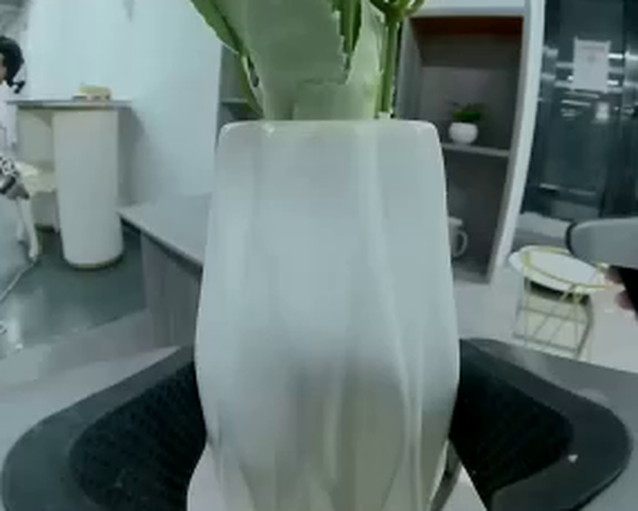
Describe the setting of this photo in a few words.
A bright indoor room
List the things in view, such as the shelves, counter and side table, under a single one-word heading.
Furnishings
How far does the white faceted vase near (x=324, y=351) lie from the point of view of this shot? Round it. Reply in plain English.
Depth: 7 cm.
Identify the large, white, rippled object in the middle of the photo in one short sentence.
It is a white vase holding green leaves and stems.
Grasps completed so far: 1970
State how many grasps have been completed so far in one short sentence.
1970 grasps have been completed so far.
